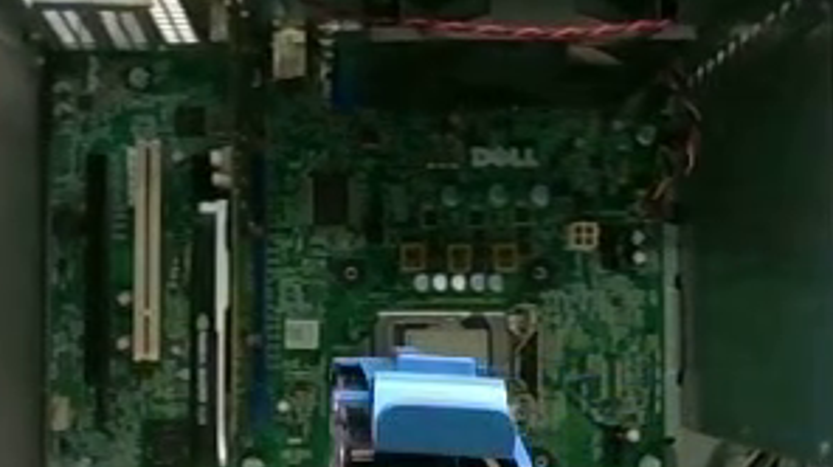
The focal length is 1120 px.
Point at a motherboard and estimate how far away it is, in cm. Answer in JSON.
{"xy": [274, 212], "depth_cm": 44.1}
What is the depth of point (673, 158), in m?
0.445
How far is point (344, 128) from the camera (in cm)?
44.2
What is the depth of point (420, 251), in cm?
43.4
